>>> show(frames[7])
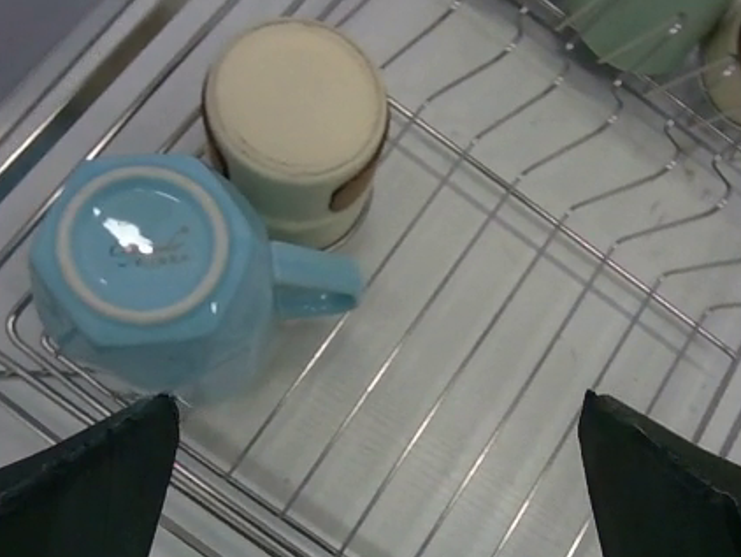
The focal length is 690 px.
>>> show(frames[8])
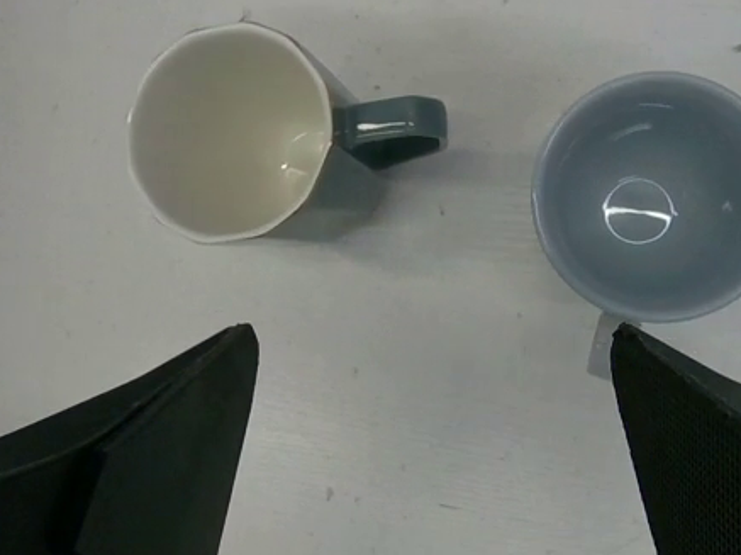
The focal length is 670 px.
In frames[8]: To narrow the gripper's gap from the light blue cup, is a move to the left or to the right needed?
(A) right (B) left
A
